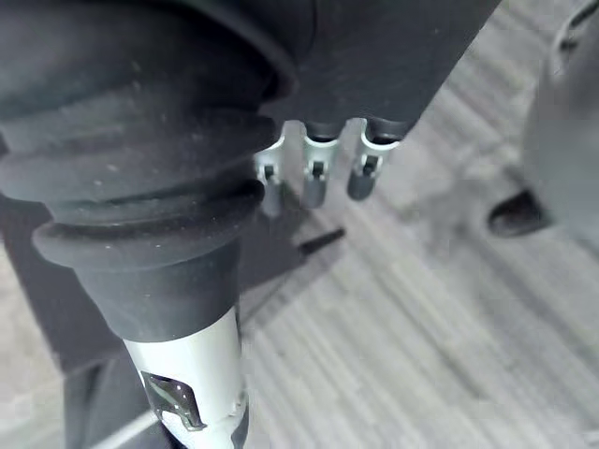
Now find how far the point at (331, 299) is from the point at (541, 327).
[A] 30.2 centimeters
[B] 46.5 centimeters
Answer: [B]
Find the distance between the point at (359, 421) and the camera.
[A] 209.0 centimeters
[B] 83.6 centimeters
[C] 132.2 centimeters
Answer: [B]
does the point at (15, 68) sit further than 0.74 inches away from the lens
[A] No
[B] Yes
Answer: [B]
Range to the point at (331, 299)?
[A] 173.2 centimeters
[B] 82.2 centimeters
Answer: [B]
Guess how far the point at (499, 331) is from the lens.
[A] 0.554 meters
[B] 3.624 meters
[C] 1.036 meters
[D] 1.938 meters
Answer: [A]
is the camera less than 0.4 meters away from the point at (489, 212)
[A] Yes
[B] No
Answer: [B]
